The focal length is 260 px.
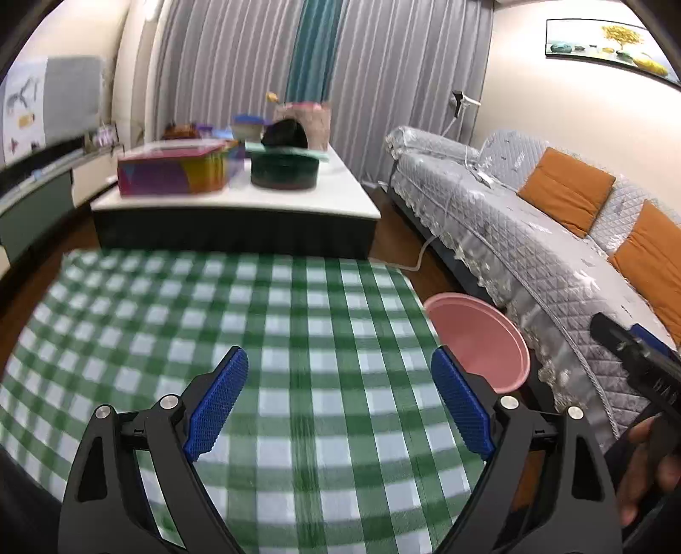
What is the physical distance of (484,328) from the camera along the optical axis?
1.711 feet

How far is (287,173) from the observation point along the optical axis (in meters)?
0.459

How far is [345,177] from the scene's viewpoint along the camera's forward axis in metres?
0.647

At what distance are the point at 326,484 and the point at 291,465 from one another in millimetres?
37

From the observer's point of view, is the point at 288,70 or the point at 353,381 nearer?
the point at 353,381

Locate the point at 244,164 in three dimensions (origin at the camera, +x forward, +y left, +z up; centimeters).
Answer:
(61.7, 25.6, 30.2)

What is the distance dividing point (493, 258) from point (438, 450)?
0.740m

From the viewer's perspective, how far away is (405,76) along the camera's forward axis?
5.546 ft

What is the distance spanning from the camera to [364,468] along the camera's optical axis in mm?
201

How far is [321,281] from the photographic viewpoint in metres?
0.429

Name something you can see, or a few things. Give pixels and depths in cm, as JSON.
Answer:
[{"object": "checked cloth", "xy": [272, 324], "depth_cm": 33.7}, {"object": "colourful box", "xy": [172, 170], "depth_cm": 36.7}, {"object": "dark green bowl", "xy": [284, 170], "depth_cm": 45.5}, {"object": "white low table", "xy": [238, 200], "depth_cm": 41.0}]

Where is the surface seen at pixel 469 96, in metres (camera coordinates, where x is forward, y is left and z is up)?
(1.784, -1.191, 1.683)

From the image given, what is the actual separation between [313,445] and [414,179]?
57.63 inches

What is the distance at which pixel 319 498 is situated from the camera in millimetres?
171

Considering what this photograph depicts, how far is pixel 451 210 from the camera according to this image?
1040mm

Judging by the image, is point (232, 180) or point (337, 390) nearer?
point (337, 390)

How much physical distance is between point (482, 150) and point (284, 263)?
1.942m

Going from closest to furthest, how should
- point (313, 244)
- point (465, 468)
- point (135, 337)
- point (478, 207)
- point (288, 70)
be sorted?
point (465, 468)
point (135, 337)
point (313, 244)
point (478, 207)
point (288, 70)
